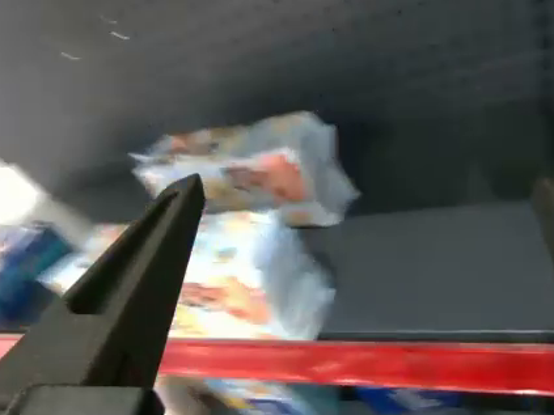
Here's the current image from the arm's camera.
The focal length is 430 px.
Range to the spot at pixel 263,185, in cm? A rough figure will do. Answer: The spot at pixel 263,185 sits about 43 cm away.
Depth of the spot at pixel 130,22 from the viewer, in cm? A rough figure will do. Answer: It's about 55 cm away.
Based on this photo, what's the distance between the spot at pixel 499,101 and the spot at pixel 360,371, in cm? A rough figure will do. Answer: approx 34 cm
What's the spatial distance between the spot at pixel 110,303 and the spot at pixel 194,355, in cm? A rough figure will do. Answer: roughly 37 cm
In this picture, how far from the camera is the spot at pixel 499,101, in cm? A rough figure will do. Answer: It's 46 cm away.
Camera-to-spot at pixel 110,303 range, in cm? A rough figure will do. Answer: Roughly 8 cm.
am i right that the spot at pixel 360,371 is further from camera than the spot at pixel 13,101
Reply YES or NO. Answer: NO
